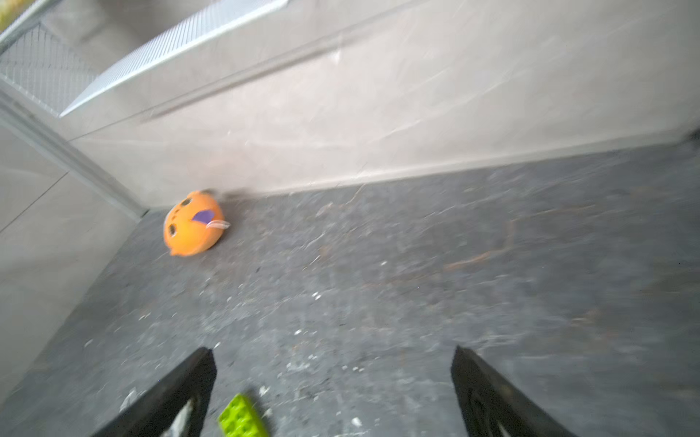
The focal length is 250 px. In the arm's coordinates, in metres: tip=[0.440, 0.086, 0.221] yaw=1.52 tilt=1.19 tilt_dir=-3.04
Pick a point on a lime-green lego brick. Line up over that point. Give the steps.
Lime-green lego brick: pixel (239, 421)
Going straight down, the gripper lands at: (413, 410)
Offset right in the picture ≈ -0.194 m
Offset up in the picture ≈ -0.008 m
Picture right, in the arm's axes = (cos(yaw), sin(yaw)) = (cos(1.52), sin(1.52)) = (0.051, 0.999)
Picture up, in the arm's axes = (-sin(yaw), cos(yaw)) = (-0.999, 0.051)
Move = offset right × picture right + offset up × picture up = -0.194 × (0.051, 0.999) + (-0.008) × (-0.999, 0.051) = (-0.002, -0.194) m
New position = tip + move = (0.440, 0.086) + (-0.002, -0.194) = (0.438, -0.108) m
Distance to move = √((-0.002)² + (-0.194)²) = 0.194 m
Lined up already (within 0.02 m)? 0.194 ≥ 0.02, so no
